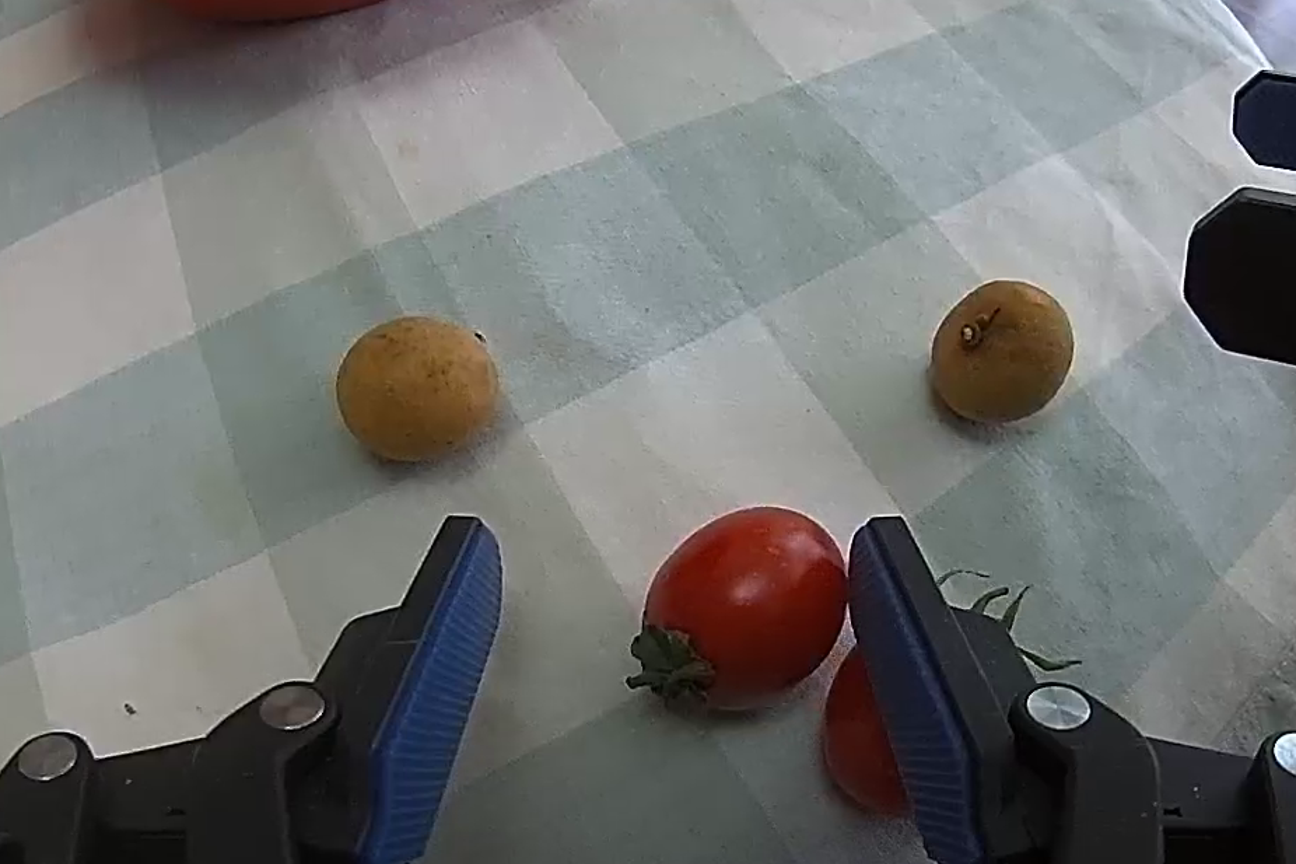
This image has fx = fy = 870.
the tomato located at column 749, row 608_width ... 2.8 centimeters
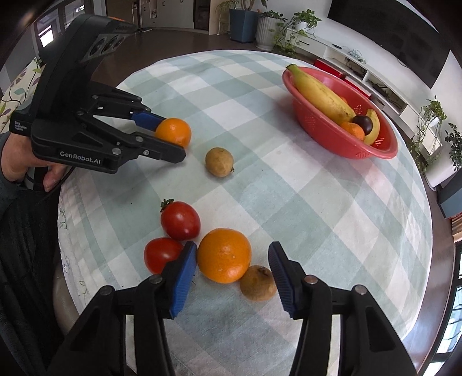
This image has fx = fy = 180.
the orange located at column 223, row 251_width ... 3.6 centimeters
